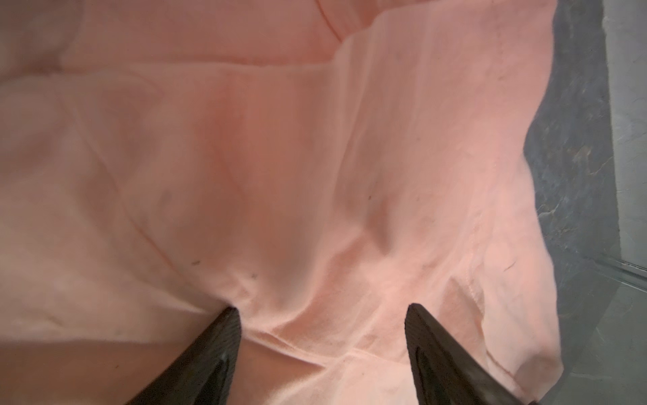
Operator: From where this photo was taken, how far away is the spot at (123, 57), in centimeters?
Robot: 6cm from the camera.
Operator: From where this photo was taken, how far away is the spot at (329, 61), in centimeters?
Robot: 9cm from the camera.
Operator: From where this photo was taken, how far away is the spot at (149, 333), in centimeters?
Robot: 9cm from the camera.
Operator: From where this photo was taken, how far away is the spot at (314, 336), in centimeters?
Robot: 12cm from the camera.
